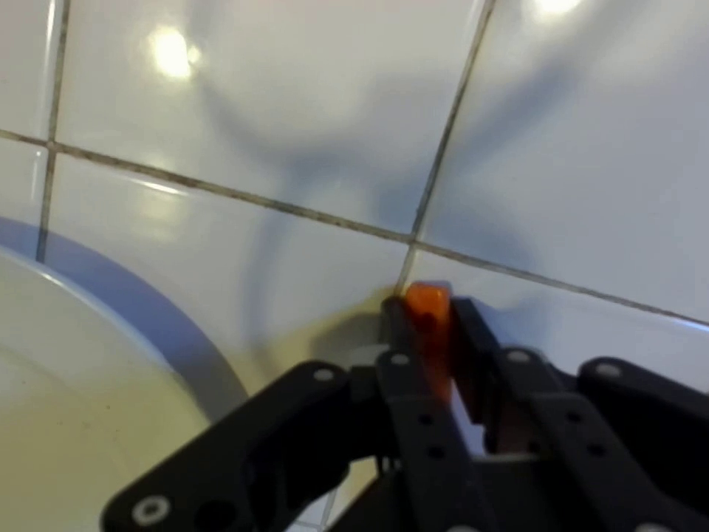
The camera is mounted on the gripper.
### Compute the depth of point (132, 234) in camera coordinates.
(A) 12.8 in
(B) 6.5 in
B

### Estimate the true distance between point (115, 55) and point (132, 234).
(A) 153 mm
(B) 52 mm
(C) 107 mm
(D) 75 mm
B

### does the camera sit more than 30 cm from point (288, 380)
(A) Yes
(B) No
B

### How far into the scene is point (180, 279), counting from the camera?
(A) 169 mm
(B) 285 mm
A

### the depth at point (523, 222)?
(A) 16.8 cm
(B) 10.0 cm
A

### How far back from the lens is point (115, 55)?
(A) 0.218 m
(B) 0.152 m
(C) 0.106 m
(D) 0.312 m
B

